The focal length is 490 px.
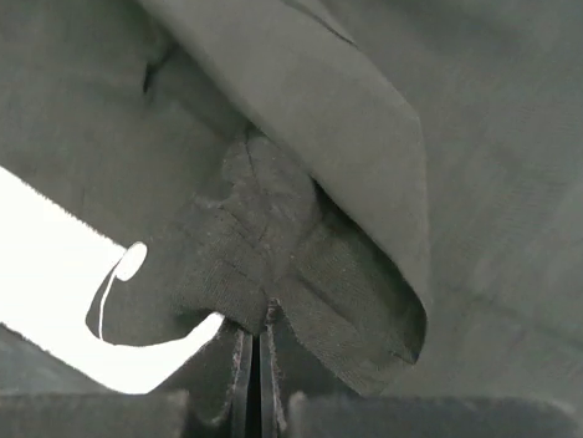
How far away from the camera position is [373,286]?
0.799 feet

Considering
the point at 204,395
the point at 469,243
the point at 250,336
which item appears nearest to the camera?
the point at 204,395

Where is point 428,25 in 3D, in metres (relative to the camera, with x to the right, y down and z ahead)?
(0.071, -0.101, 0.264)

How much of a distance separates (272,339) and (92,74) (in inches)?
9.28

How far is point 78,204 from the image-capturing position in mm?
292

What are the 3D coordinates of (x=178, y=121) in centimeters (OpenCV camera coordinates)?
(-6.5, -5.6, 28.0)

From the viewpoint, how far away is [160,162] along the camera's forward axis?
0.934 ft

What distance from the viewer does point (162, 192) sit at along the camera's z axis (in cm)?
28.7

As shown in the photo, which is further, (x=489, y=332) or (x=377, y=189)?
(x=489, y=332)

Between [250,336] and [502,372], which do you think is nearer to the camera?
[250,336]

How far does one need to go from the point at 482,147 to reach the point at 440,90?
38mm

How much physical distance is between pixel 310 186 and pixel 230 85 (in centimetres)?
6.4

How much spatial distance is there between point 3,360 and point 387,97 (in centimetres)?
29.3

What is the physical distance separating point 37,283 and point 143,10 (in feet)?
0.584

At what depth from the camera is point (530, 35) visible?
262mm

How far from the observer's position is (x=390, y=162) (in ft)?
0.822

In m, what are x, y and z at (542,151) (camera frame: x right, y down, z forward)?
(0.133, -0.036, 0.268)

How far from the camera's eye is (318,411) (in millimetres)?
33

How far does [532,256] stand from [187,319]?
21.7cm

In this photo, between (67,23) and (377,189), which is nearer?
(377,189)

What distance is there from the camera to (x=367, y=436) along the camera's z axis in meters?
0.032

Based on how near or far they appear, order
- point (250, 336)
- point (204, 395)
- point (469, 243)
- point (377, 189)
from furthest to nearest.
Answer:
point (469, 243), point (377, 189), point (250, 336), point (204, 395)

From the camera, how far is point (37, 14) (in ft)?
0.920
